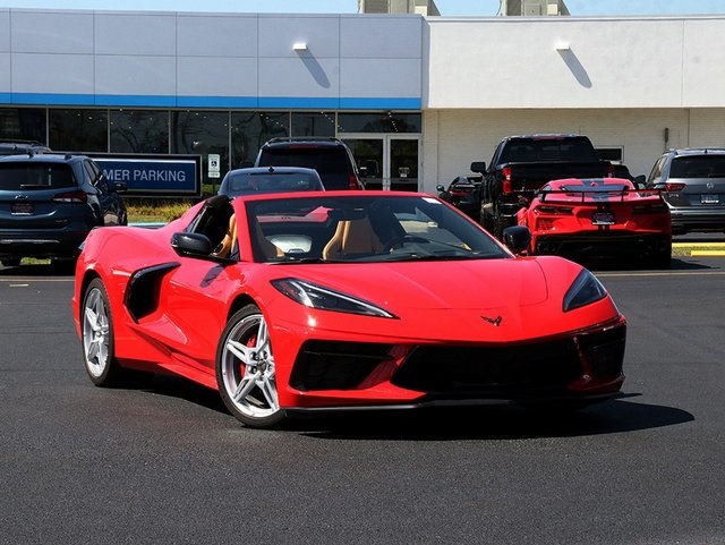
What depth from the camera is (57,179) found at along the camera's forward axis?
18688 mm

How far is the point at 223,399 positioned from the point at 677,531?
9.30 feet

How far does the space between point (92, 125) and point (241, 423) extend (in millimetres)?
34992

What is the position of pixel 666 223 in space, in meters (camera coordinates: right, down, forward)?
(4.03, -0.65, 17.81)

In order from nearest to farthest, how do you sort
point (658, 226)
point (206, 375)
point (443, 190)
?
point (206, 375) < point (658, 226) < point (443, 190)

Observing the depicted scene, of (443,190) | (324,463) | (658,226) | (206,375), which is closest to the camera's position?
(324,463)

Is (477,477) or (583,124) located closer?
(477,477)

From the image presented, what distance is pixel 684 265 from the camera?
18.8 metres

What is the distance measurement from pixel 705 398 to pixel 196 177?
26.0 meters

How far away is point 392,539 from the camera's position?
467 cm

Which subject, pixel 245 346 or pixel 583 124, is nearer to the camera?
pixel 245 346

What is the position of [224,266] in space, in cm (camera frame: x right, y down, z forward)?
(-75, -3, 733)

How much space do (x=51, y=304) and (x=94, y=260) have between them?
18.1ft

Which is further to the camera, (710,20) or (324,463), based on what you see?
(710,20)

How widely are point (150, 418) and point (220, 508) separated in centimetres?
217

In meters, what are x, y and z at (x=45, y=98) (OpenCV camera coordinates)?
(-9.32, -5.14, 39.56)

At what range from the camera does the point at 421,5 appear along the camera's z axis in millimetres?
51688

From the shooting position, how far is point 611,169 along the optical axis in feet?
68.3

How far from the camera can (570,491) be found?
538 cm

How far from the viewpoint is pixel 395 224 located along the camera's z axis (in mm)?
7742

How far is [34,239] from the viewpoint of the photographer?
1811 centimetres

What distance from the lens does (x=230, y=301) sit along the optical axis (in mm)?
6969

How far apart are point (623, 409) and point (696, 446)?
109 centimetres
